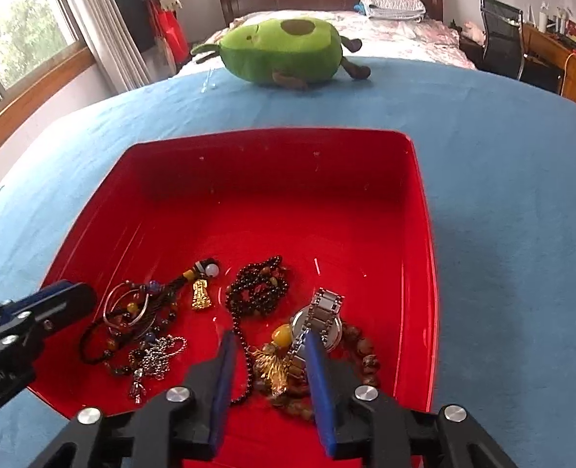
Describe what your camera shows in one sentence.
An open red container holding beaded jewellery and a metal watch sits on a blue surface, with black gripper parts in front and a green plush toy behind it.
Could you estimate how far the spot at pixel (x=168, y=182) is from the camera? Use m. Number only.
0.276
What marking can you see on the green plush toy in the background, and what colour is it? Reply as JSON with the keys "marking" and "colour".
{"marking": "spot", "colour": "brown"}
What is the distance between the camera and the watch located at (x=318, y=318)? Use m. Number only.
0.166
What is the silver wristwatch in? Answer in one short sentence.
The silver wristwatch is in the red box.
